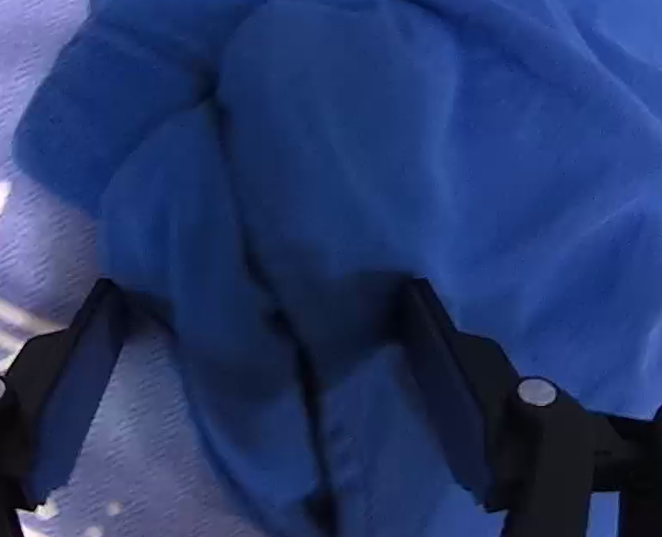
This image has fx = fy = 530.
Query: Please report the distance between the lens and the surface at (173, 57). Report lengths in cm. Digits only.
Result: 10.5
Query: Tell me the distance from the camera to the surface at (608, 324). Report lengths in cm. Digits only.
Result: 14.5
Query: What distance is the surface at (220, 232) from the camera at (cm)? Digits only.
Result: 10.3
